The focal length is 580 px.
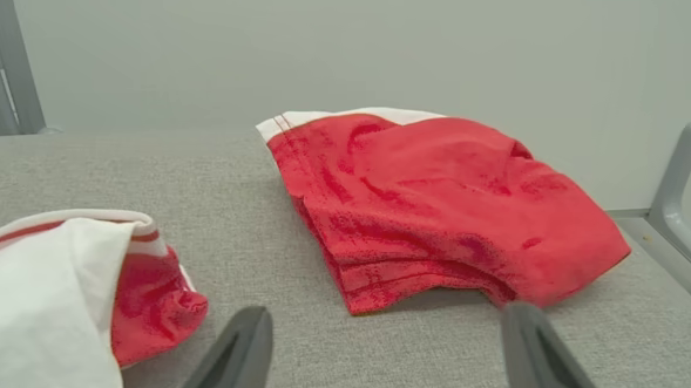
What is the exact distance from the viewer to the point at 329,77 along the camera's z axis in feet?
2.48

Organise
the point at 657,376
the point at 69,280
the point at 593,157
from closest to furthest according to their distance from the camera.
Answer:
the point at 69,280 → the point at 657,376 → the point at 593,157

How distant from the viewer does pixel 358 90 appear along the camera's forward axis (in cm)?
77.5

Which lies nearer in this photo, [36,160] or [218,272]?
[218,272]

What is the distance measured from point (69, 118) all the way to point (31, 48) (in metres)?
0.09

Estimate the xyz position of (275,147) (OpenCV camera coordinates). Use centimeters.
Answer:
(-4.1, -2.7, 34.5)

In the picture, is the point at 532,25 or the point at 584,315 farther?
the point at 532,25

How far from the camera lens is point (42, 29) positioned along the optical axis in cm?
66.5

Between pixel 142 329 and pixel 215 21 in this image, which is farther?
pixel 215 21

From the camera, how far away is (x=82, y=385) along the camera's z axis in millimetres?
181

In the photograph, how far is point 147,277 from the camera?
8.42 inches

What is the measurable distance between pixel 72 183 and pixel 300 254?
0.507 ft

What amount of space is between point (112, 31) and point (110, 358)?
1.890 ft

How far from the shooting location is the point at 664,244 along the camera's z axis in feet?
3.27

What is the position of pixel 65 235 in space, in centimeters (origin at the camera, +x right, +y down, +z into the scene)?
(-9.3, 1.4, 19.4)

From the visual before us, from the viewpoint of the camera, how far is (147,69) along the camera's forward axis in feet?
2.32

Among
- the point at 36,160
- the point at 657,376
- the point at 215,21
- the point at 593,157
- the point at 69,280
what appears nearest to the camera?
the point at 69,280

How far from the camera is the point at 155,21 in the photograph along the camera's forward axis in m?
0.69

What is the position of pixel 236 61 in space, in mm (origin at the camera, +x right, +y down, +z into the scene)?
(-131, -157, 725)

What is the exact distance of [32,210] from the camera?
0.33 metres

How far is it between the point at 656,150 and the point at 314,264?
33.50 inches

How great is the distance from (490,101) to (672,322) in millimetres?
568

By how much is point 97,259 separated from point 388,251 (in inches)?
5.14
